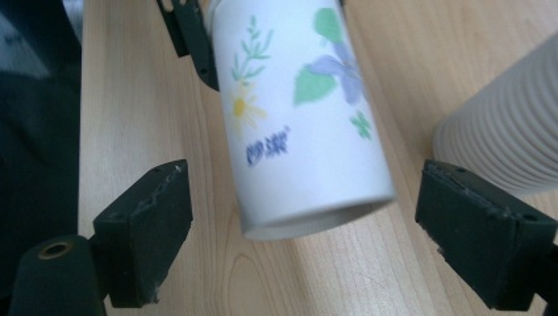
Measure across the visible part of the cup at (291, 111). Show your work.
Physical size: about 4.8 cm
Opposite edges: (225, 124), (366, 98)
Size in pixels = sqrt((366 - 225)^2 + (124 - 98)^2) = 143 px
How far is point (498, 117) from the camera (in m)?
0.15
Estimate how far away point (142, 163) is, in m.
0.20
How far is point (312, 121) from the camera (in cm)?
8.6
